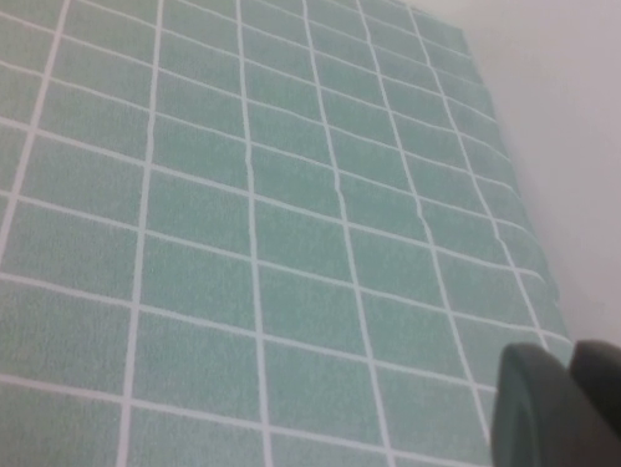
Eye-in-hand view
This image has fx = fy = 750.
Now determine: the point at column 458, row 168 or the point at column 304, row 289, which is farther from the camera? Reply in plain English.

That would be the point at column 458, row 168.

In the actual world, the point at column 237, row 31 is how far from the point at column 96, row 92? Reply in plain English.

Approximately 14.3 cm.

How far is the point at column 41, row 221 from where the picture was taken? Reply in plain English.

Looks like 26.6 cm.

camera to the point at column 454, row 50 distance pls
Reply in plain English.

It's about 63.3 cm away.

